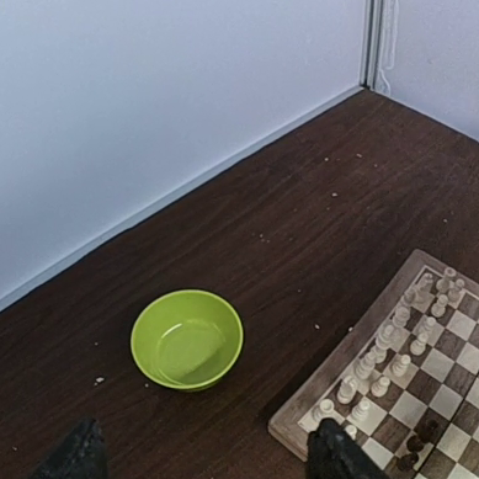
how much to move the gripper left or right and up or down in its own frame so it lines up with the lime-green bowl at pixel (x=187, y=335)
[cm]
2.2 cm left; 20.7 cm down.
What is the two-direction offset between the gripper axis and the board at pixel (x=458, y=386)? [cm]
25.6 cm right; 20.5 cm down.
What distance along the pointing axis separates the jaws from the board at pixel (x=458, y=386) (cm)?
18.7 cm.
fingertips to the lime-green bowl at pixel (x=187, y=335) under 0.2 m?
No.
